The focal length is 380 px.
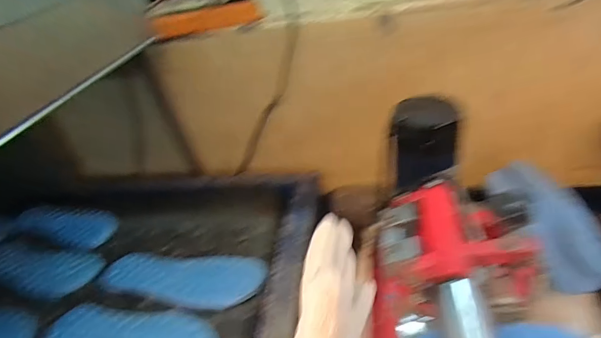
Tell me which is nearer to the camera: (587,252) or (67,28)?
(587,252)

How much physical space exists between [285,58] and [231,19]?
0.12m

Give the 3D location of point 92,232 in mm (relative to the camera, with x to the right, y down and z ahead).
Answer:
(-376, 115, 684)

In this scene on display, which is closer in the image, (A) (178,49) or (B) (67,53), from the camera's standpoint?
(B) (67,53)

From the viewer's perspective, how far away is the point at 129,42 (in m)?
0.70

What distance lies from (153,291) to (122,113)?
35.8 cm

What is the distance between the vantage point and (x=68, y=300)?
0.56 m

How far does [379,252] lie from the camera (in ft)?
1.33

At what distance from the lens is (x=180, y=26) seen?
59.5 cm

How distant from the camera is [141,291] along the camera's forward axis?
55.4 centimetres

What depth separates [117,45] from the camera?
66.0cm

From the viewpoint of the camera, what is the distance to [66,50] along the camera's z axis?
535 millimetres

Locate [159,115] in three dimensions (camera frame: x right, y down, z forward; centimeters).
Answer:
(-27.1, -10.2, 72.8)

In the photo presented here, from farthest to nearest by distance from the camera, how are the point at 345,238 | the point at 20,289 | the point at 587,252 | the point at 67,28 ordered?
the point at 20,289
the point at 67,28
the point at 587,252
the point at 345,238

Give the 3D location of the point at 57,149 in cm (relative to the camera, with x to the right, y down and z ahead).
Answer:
(-53.3, -4.2, 83.4)

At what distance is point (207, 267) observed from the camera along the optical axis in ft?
1.88

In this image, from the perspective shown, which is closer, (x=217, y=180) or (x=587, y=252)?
(x=587, y=252)

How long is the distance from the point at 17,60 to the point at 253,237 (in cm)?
38.7

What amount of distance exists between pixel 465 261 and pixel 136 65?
1.902 ft

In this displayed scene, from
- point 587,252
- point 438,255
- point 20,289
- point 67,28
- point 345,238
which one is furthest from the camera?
point 20,289

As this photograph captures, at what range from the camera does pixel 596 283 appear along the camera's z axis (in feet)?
1.53

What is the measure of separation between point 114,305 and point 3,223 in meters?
0.48

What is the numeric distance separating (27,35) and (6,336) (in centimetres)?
40.8
